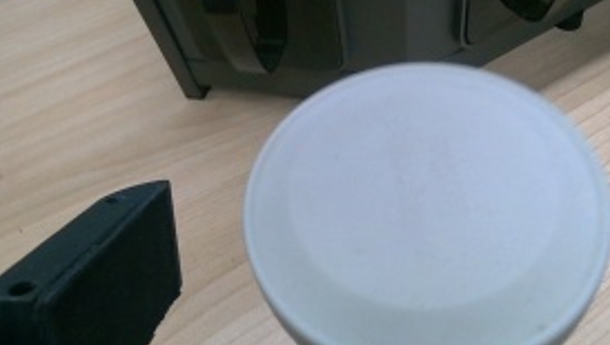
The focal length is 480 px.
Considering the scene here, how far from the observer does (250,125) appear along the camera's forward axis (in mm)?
271

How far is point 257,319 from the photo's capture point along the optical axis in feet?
0.666

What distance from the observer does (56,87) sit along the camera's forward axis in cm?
33.6

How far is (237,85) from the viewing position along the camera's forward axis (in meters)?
0.284

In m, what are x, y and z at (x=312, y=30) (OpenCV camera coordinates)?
(0.004, -0.065, 0.222)

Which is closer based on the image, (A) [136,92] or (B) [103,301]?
(B) [103,301]

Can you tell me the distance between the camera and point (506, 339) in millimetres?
70

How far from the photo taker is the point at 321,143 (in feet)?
0.322

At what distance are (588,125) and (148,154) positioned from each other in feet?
0.761

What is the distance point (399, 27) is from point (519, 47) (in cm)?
9.5

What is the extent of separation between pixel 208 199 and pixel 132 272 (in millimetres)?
168

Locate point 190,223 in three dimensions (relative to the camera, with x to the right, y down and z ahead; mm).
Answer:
(-55, 25, 240)

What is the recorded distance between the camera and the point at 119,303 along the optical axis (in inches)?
2.94

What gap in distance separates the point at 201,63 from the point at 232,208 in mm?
88

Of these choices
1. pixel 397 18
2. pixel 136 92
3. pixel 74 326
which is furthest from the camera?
pixel 136 92

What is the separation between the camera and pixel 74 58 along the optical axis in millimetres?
353

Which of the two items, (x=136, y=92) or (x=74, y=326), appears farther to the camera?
(x=136, y=92)

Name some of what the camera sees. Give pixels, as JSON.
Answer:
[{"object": "white jar", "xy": [430, 237]}]
